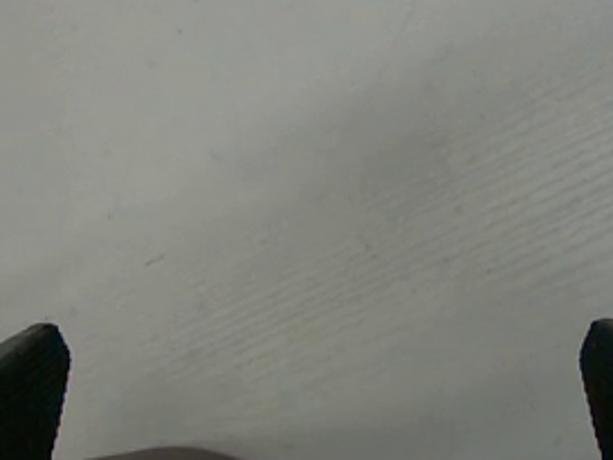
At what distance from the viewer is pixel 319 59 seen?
14.11 inches

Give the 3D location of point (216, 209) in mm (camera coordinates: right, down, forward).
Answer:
(-37, -9, 372)

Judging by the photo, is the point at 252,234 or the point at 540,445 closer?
the point at 540,445

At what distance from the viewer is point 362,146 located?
1.143ft

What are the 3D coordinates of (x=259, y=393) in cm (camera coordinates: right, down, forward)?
(-1.9, 6.6, 35.8)

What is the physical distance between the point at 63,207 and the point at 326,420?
0.15m

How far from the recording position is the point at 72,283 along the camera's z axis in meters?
0.40

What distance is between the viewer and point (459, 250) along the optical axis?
0.33 m

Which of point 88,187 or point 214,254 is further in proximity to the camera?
point 88,187

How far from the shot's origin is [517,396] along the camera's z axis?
1.045 ft

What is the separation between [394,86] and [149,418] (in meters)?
0.17

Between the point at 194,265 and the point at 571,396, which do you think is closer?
the point at 571,396

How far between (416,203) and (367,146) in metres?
0.03

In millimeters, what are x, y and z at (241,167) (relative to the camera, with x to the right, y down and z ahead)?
(-27, -26, 369)

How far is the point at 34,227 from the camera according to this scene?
0.41 metres

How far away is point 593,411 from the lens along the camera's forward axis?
141 millimetres

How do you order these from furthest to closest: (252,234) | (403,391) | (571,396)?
(252,234) → (403,391) → (571,396)

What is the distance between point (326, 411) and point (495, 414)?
0.217ft

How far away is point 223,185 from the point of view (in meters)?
0.37

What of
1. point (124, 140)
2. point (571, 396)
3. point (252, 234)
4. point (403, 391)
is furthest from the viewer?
point (124, 140)

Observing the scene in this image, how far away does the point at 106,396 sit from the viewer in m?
0.39

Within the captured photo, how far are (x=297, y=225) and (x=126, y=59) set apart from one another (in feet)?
0.37

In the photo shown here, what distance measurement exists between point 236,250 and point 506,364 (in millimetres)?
119
